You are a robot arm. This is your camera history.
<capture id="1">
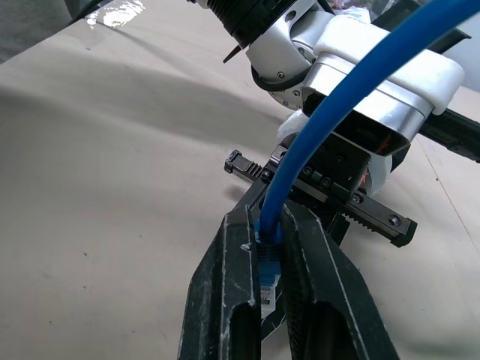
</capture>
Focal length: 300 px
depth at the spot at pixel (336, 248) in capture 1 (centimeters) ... 6.9
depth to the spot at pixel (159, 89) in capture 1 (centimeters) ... 24.1
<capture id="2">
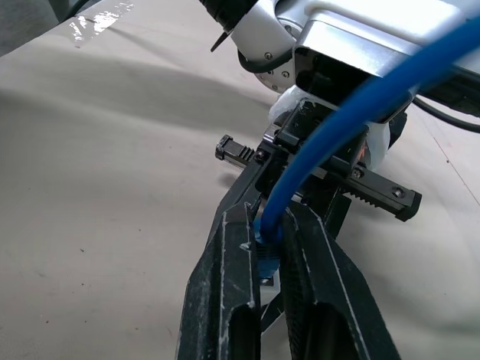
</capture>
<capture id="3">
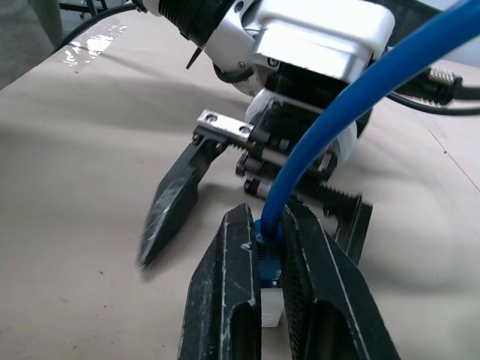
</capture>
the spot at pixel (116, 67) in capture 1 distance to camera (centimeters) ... 24.5
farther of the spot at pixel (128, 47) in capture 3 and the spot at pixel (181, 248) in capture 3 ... spot at pixel (128, 47) in capture 3
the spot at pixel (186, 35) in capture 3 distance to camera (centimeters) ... 20.1
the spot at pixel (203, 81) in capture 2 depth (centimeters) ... 26.2
